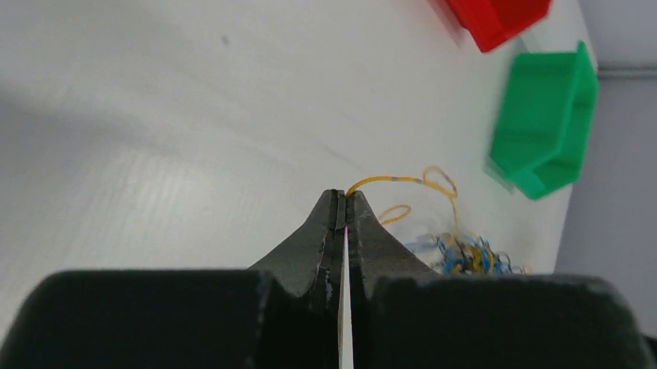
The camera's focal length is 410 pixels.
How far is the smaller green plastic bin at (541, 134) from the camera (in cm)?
51.8
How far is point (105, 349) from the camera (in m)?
0.030
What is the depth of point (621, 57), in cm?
83.1
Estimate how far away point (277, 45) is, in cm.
25.5
